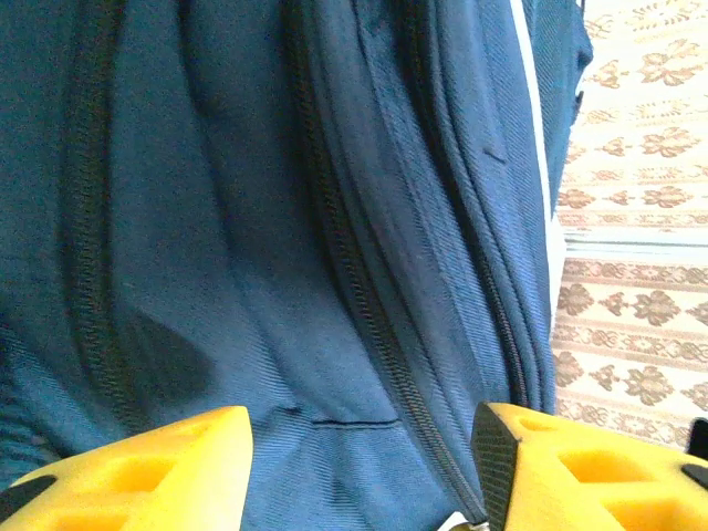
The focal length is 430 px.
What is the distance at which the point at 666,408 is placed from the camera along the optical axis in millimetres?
702

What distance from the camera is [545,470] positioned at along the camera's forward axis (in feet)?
0.207

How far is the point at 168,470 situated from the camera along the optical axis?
67mm

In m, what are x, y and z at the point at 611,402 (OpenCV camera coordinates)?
(0.443, 0.238, 0.746)

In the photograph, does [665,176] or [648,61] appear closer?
[648,61]

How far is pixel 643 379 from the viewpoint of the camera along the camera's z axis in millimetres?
735

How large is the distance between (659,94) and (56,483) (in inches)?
25.60

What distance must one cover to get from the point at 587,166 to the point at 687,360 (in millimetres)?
369

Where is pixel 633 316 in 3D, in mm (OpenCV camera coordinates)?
(506, 93, 785)

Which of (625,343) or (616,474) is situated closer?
(616,474)

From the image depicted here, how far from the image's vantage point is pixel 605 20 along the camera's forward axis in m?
0.450

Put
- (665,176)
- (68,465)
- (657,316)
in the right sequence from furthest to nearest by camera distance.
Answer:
(657,316) → (665,176) → (68,465)

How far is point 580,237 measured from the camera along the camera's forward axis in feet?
2.840

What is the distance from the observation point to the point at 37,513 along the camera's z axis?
5.5cm

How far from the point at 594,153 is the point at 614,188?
10.2cm

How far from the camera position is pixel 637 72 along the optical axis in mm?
494

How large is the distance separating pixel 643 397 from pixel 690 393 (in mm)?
67
